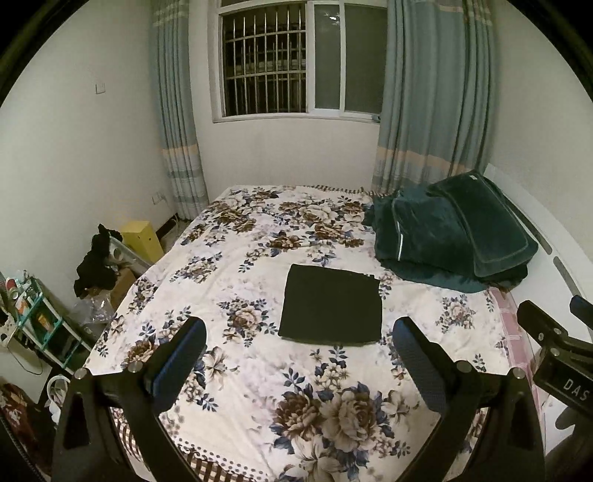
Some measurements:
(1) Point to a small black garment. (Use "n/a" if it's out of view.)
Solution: column 332, row 306
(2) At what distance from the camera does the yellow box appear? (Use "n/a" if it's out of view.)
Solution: 1432 mm
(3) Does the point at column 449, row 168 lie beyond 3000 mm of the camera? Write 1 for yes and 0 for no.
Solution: 0
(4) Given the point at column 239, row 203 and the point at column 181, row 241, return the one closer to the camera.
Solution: The point at column 181, row 241
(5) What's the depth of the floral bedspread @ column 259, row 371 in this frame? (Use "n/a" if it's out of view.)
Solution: 588 mm
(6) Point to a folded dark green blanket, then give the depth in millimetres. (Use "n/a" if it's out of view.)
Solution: column 452, row 234, 824 mm
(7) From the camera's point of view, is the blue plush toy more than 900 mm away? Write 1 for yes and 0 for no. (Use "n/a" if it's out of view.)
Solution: n/a
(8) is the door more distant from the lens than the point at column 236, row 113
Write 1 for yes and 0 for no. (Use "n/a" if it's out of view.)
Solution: n/a
